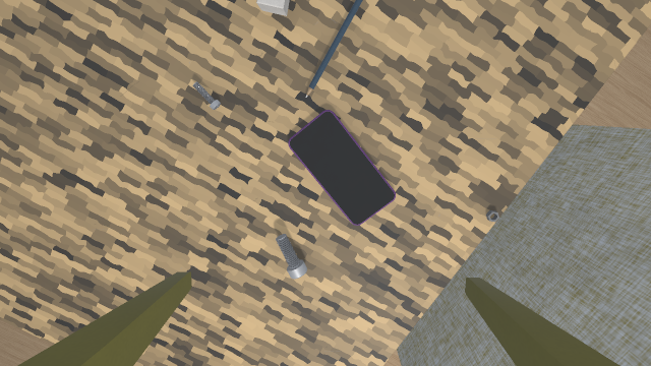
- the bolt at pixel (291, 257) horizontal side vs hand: left
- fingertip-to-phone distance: 28.8 centimetres
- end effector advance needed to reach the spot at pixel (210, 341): 30.8 centimetres
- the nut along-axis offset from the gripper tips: 29.6 centimetres
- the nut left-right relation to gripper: right
